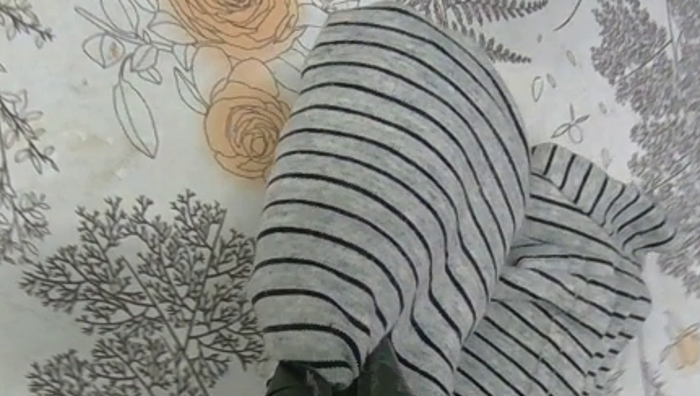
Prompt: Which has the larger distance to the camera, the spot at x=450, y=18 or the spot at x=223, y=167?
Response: the spot at x=450, y=18

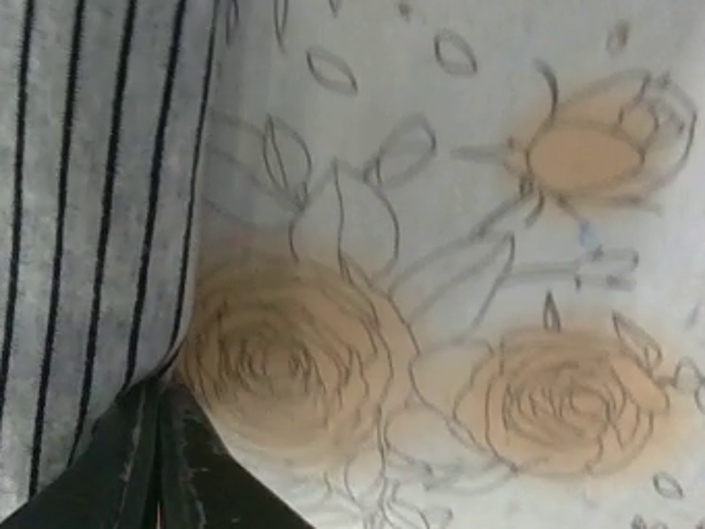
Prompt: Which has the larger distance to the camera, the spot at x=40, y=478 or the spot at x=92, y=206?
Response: the spot at x=40, y=478

